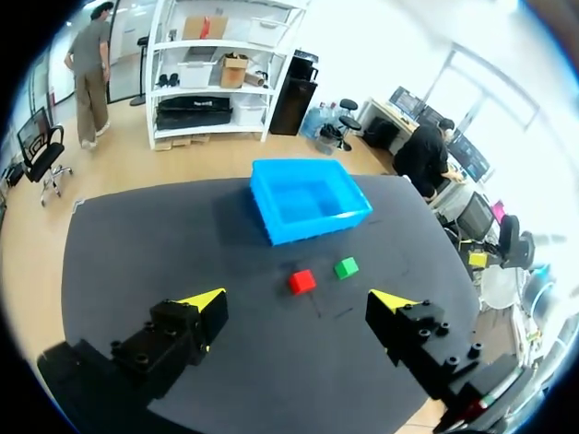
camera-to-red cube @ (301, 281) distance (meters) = 0.30
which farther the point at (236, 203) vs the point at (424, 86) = point at (424, 86)
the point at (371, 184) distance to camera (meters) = 0.60
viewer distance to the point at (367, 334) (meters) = 0.29
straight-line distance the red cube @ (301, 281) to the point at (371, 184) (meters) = 0.45
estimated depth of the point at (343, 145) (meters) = 2.33
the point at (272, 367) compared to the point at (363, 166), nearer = point at (272, 367)
